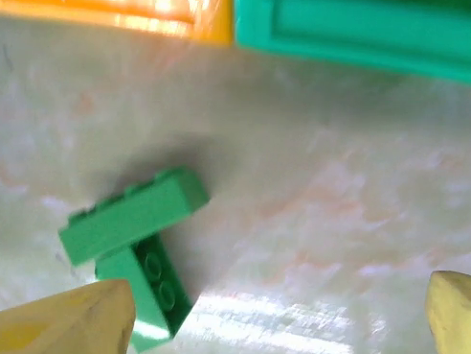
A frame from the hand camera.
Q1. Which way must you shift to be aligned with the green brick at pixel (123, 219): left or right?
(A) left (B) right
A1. A

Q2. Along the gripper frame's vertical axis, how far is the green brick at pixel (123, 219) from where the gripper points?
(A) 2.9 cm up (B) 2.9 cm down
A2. B

